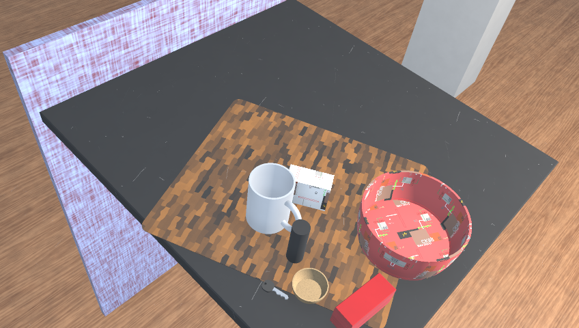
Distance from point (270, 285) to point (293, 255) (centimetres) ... 5.9 centimetres
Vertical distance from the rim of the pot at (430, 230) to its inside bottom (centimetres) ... 6.8 centimetres
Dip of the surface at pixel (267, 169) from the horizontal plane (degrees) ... 90°
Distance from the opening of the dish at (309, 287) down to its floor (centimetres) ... 2.0 centimetres
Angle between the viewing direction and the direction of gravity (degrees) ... 42°
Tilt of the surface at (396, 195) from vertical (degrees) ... 13°
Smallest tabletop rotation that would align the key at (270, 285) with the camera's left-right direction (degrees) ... 32°
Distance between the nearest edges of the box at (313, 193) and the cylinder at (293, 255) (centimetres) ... 8.8 centimetres
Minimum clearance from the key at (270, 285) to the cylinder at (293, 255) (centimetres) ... 4.7 centimetres
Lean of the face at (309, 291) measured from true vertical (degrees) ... 90°
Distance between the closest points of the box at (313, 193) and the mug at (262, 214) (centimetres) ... 0.7 centimetres
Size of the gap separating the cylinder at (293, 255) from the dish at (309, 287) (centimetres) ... 2.3 centimetres
